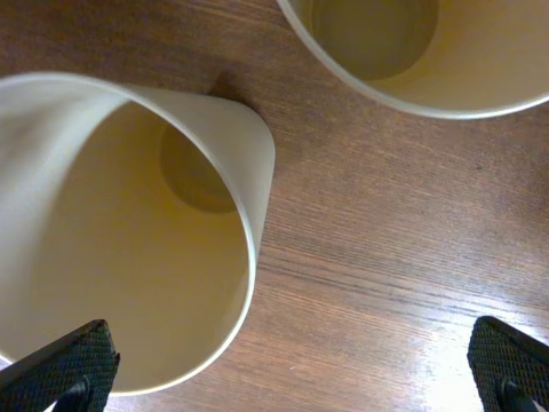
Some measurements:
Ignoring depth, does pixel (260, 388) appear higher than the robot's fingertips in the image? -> No.
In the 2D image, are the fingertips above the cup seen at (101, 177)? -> No.
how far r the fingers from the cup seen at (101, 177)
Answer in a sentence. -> It's 12.5 centimeters.
